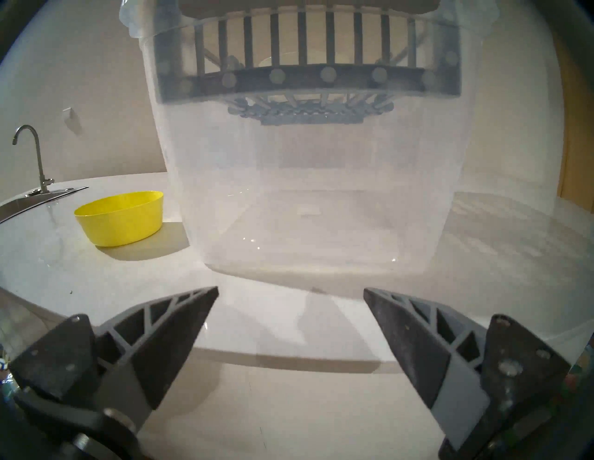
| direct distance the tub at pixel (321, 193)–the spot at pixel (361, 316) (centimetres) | 9.4 |
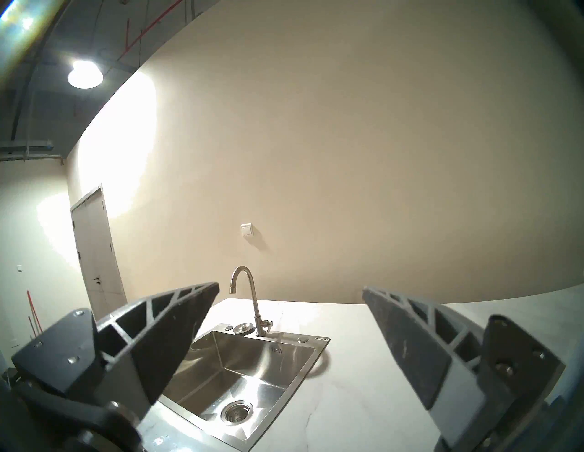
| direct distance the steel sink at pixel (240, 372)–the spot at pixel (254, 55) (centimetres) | 167.4 |
